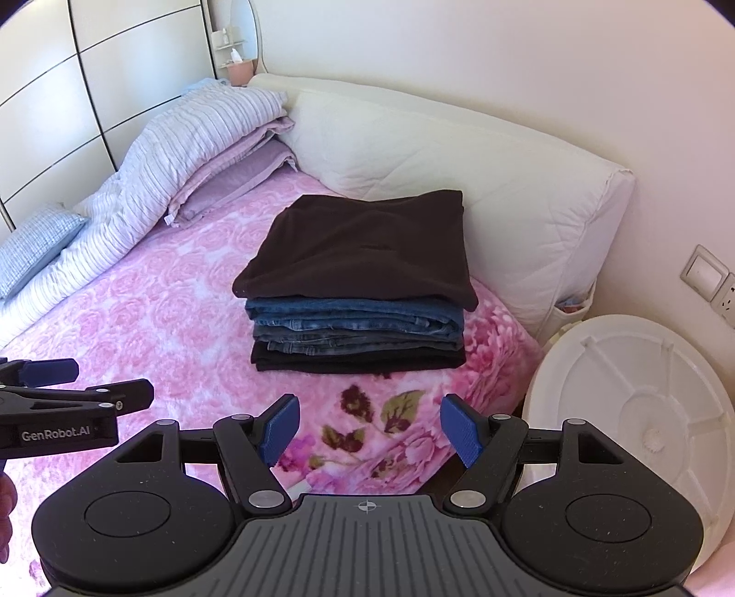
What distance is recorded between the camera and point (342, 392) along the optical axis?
0.49m

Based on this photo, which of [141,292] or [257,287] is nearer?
[257,287]

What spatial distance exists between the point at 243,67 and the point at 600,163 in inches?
63.80

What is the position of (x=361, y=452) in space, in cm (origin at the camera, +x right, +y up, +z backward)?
(0.5, -18.8, -45.3)

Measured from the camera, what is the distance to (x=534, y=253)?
1.662ft

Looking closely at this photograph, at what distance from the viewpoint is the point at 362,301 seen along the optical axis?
458 millimetres

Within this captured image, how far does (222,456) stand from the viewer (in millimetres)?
72

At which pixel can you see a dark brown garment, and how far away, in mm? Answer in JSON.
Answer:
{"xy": [363, 244], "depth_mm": 517}

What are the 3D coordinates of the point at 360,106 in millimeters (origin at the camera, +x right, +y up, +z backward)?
(6, 518, -727)

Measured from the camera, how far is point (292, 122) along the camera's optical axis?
925 mm

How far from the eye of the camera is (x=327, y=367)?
1.678ft

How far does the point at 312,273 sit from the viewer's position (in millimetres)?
469

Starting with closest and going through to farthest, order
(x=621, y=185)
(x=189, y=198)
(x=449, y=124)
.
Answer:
(x=621, y=185) → (x=449, y=124) → (x=189, y=198)

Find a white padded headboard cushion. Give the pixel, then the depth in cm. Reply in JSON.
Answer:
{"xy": [460, 161], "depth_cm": 56.1}

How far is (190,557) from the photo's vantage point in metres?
0.04

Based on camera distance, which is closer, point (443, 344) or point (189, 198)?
point (443, 344)

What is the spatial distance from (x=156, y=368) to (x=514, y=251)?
67.8 cm

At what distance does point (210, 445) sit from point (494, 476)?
7.0cm

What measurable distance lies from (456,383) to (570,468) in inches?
18.36
